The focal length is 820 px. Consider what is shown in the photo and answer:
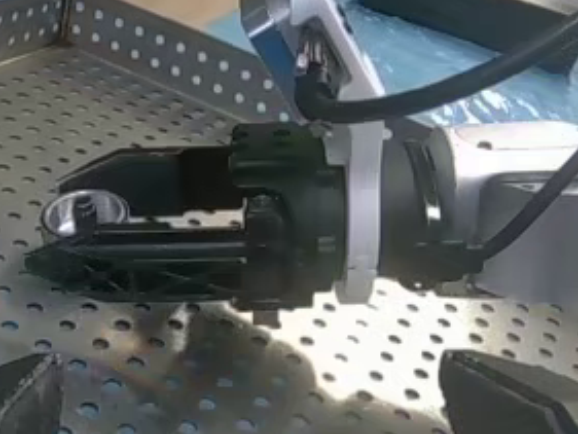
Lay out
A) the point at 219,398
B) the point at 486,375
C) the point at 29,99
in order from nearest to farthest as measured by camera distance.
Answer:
the point at 486,375 → the point at 219,398 → the point at 29,99

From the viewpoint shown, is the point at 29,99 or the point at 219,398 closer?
the point at 219,398

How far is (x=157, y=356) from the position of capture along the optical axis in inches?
10.83

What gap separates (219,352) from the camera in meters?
0.288

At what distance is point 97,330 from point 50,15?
268mm

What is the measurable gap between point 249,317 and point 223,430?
0.065 m

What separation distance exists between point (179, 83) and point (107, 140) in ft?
0.294

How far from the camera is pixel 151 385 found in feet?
0.858

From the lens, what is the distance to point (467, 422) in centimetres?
10.1

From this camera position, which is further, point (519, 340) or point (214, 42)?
point (214, 42)

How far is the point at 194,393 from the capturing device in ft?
0.868

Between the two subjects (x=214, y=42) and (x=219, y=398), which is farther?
(x=214, y=42)

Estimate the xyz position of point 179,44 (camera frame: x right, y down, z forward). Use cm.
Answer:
(-6.4, -9.9, 47.5)

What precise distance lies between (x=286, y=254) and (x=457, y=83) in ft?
0.237

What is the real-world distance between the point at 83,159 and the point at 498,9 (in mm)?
492

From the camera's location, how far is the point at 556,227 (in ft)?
0.874

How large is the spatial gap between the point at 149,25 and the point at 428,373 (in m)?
0.272

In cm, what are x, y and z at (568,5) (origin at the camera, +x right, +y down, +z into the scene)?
(24.5, -18.6, 78.3)

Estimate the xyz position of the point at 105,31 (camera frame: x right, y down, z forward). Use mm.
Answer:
(-110, -111, 486)

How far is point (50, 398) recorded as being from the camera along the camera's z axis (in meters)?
0.093

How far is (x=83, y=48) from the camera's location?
49.3 centimetres

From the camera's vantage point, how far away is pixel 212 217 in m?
0.348

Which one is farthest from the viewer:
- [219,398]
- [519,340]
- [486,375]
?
[519,340]
